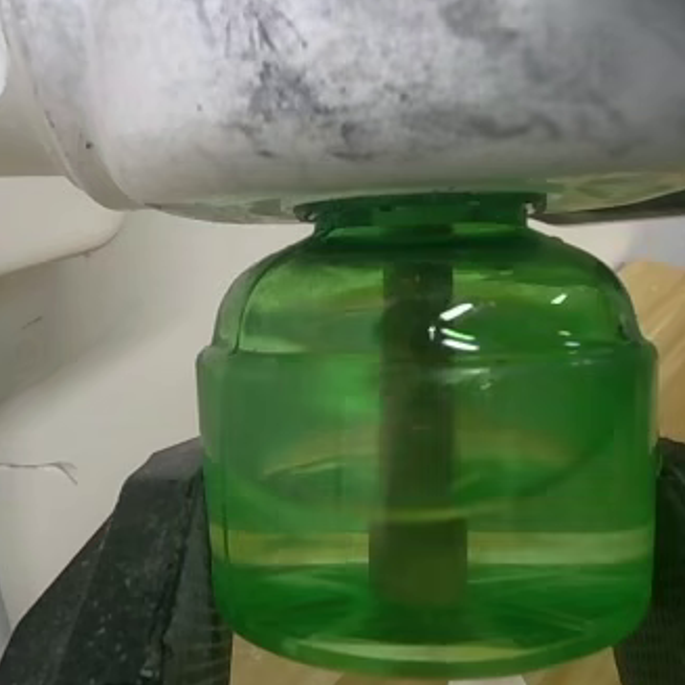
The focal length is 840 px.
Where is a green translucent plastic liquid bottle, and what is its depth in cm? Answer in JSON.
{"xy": [426, 380], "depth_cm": 6.2}
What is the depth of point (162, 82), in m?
0.055
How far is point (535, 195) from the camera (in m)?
0.065
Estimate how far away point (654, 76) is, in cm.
5.3
